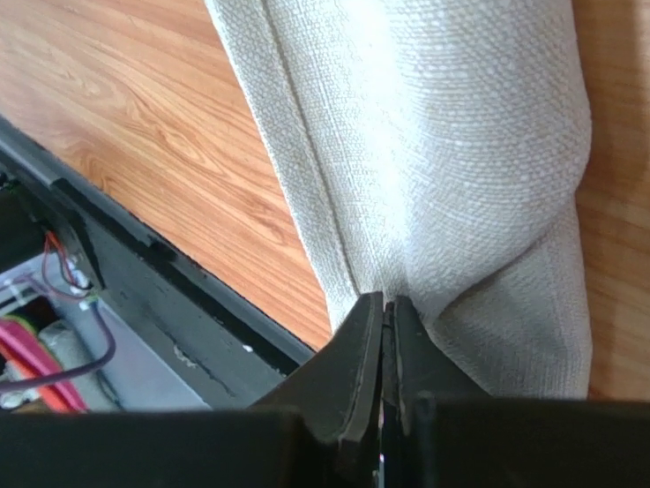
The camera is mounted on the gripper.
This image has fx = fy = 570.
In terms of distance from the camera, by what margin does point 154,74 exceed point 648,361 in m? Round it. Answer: Depth-wise, point 154,74 exceeds point 648,361 by 0.11 m.
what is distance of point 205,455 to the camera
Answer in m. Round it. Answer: Point 205,455 appears at a camera distance of 0.03 m.
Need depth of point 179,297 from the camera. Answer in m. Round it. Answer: The distance between the lens and point 179,297 is 0.35 m.
